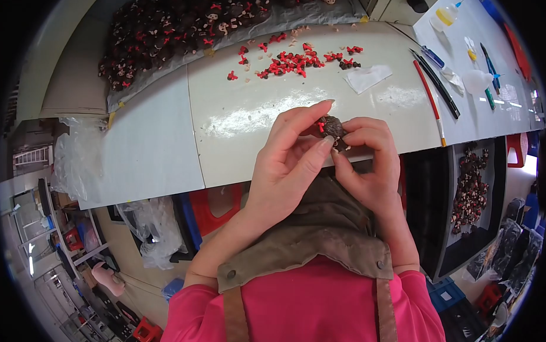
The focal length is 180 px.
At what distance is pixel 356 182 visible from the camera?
0.613ft

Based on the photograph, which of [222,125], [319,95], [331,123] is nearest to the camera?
[331,123]

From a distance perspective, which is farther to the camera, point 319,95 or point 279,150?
point 319,95

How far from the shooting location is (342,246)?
0.21 meters

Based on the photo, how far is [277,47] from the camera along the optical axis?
0.722ft

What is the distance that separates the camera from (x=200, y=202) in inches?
25.65

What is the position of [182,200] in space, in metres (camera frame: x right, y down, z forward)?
(-0.294, 0.093, 0.531)

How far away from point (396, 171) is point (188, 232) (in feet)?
1.97

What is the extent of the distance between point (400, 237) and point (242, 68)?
359 millimetres

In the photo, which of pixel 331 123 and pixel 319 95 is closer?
pixel 331 123

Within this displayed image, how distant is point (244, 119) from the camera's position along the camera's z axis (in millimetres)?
242

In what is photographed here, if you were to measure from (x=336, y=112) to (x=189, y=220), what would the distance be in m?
0.56

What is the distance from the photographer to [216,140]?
0.25 m

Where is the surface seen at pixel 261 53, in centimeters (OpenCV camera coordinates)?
(-1.7, -17.1, 22.5)

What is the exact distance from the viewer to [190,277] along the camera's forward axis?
248 mm

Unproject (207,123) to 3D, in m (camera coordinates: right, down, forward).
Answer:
(-0.097, -0.071, 0.252)

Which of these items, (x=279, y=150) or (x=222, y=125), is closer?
(x=279, y=150)

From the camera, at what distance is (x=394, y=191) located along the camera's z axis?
0.575 feet

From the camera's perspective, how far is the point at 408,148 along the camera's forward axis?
0.21m

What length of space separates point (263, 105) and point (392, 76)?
0.20 m

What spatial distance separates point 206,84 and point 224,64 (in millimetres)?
41

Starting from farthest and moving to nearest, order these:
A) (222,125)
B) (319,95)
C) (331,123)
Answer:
(222,125) > (319,95) > (331,123)

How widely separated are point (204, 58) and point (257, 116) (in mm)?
141
